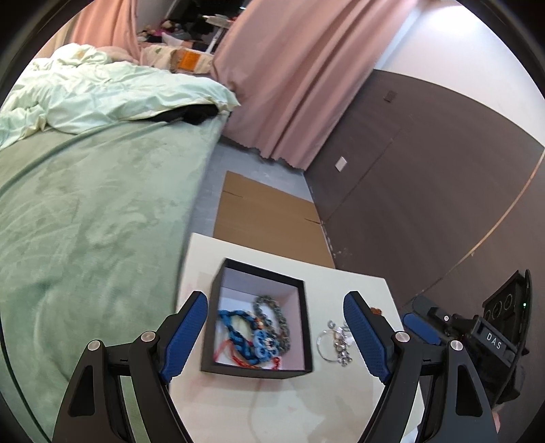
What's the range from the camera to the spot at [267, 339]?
Looking through the camera, the spot at [267, 339] is about 21.4 centimeters away.
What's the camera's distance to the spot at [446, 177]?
Measured from the camera, the spot at [446, 177] is 60.9 centimeters away.
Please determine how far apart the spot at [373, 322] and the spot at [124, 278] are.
The spot at [373, 322] and the spot at [124, 278] sit about 24.7 centimeters from each other.
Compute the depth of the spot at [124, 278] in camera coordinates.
Looking through the camera, the spot at [124, 278] is about 19.5 centimeters away.
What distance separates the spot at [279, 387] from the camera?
The scene depth at the spot at [279, 387] is 19.6 centimeters.
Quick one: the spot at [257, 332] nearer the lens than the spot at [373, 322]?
nope
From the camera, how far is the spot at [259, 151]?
The picture puts the spot at [259, 151] at a depth of 171.3 centimeters.
